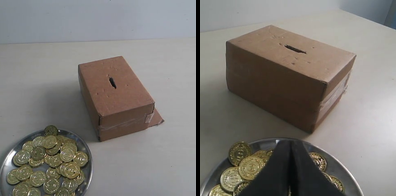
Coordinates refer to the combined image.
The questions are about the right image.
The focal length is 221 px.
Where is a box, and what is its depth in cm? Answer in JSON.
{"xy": [282, 85], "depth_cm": 35.6}
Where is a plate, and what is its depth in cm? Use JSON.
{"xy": [350, 179], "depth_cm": 30.2}
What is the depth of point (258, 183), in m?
0.076
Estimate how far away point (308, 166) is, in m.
0.089
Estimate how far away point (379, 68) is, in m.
0.607
